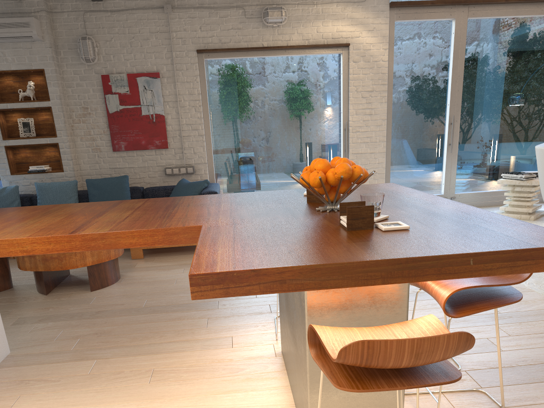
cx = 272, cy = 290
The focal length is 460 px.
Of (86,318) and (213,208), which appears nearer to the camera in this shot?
(213,208)

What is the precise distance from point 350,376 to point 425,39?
256 inches

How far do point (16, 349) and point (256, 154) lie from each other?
4500mm

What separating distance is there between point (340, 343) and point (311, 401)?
0.49 metres

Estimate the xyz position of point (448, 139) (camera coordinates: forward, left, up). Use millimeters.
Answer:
(6711, -2560, 2186)

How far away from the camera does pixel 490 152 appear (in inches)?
271

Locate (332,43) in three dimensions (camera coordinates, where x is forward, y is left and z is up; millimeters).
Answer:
(6139, -799, 3267)

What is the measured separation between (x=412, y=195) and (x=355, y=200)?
30 cm

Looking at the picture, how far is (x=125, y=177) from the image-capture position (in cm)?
594

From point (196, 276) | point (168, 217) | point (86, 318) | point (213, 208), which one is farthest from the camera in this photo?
point (86, 318)

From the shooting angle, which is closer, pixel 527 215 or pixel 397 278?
pixel 397 278

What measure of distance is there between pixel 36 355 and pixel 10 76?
15.5ft

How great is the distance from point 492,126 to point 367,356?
687cm

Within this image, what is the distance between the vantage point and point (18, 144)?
19.7ft

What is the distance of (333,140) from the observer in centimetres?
663

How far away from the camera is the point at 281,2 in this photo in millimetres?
5933

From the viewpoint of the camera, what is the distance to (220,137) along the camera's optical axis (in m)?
6.48

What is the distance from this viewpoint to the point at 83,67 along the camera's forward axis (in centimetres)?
596

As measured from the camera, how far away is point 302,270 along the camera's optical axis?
122cm

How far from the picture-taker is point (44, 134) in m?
6.17

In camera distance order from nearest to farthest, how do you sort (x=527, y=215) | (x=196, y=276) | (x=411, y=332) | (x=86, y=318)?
(x=196, y=276) → (x=411, y=332) → (x=86, y=318) → (x=527, y=215)

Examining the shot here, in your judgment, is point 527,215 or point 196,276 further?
point 527,215

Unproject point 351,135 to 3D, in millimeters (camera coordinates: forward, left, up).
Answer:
(6535, -1121, 2181)
